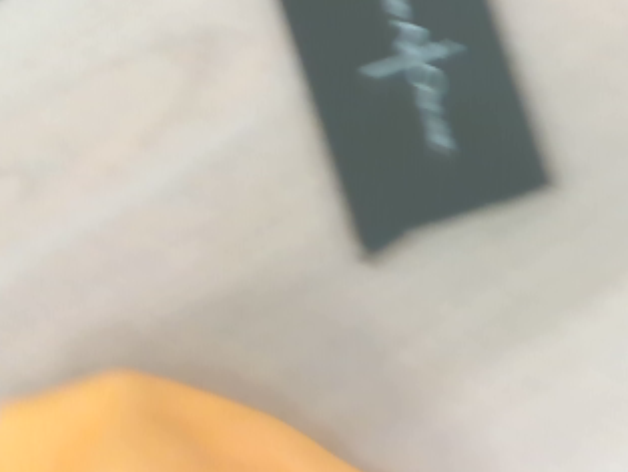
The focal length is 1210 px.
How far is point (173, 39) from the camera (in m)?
0.368
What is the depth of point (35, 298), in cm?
37.0
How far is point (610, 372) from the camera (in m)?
0.349
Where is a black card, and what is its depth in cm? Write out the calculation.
Position in the image: (412, 83)
Endpoints: (313, 94), (496, 33)
Size in the image = sqrt((496 - 313)^2 + (94 - 33)^2) = 193 px
Actual size: about 5.7 cm
Distance from the camera = focal length * actual size / size in the image = 1210 * 5.7 / 193 = 35.7 cm
